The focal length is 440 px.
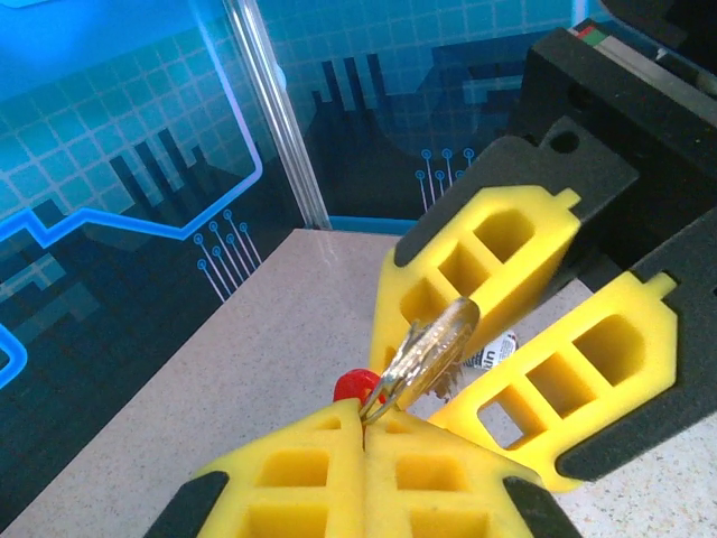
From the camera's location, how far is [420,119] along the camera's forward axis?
703 millimetres

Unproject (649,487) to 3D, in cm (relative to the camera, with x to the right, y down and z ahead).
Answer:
(25.7, 19.3, 38.1)

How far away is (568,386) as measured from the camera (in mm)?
82

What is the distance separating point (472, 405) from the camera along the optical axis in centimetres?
8.6

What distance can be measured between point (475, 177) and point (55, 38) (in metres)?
0.621

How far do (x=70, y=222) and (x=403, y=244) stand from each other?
58.6 cm

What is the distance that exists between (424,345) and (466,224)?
2.9 centimetres

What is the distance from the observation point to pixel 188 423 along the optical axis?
1.874ft

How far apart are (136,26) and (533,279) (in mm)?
687

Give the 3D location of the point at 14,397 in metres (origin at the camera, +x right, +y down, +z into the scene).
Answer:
(-0.408, 0.153, 0.512)

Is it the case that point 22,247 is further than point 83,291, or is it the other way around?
point 83,291

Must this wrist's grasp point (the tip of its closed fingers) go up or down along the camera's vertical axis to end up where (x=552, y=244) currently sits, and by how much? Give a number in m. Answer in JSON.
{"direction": "up", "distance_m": 0.039}

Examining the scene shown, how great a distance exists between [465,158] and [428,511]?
2.315 feet

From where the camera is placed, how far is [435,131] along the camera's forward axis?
706 millimetres

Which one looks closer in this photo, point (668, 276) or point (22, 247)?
point (668, 276)

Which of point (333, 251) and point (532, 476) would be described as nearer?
point (532, 476)

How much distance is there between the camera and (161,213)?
654 millimetres

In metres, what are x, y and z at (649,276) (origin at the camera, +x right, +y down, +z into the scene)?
(0.051, 0.001, 0.076)

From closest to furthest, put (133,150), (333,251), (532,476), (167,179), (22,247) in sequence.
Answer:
(532,476)
(22,247)
(133,150)
(167,179)
(333,251)

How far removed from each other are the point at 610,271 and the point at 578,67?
0.195 feet

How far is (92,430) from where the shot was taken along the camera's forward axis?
59.3 centimetres

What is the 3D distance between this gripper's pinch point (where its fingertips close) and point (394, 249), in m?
0.040

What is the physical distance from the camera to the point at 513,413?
0.092 meters

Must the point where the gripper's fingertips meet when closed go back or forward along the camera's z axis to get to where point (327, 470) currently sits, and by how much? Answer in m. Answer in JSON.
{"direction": "back", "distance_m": 0.024}

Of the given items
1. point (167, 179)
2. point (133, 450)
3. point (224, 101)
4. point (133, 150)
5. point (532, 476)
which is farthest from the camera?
point (224, 101)

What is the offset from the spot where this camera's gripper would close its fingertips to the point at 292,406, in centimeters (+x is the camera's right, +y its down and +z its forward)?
(-8.4, 14.0, 45.9)

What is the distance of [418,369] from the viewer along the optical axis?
0.080m
